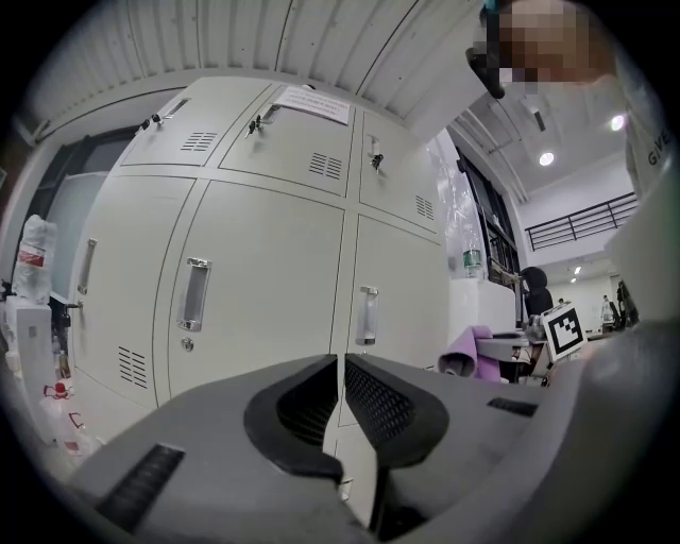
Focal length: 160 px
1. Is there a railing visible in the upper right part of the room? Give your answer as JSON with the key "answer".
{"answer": "yes"}
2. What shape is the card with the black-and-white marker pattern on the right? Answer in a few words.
Roughly square
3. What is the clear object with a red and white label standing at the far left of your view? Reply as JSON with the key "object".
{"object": "plastic bottle"}
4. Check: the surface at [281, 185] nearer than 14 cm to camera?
no
